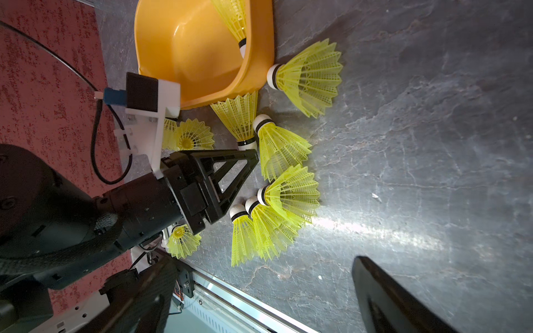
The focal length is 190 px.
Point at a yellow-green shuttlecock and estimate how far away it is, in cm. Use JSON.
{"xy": [308, 79], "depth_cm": 19.3}
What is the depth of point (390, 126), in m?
0.178
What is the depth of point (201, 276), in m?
0.416
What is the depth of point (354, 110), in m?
0.194
